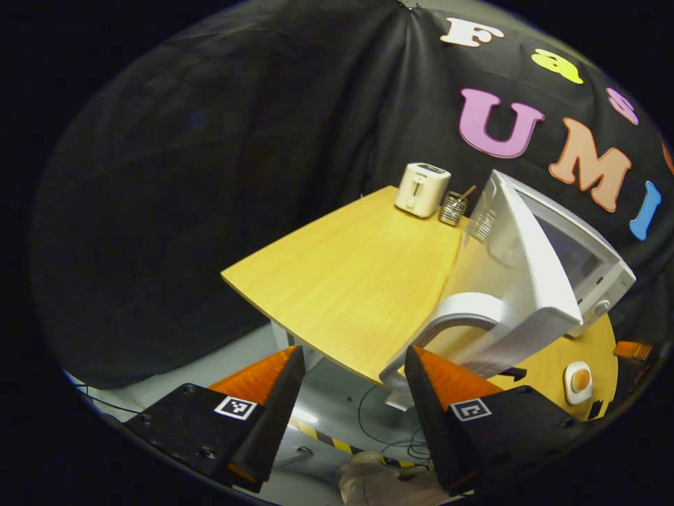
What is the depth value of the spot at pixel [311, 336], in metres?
Approximately 0.290 metres
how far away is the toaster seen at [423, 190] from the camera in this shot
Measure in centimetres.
Approximately 61.6 centimetres
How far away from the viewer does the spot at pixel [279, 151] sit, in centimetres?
Approximately 56.8 centimetres
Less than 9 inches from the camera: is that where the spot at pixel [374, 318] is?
No
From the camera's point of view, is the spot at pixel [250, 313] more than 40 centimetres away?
Yes
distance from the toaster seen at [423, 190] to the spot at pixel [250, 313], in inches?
Approximately 32.2 inches
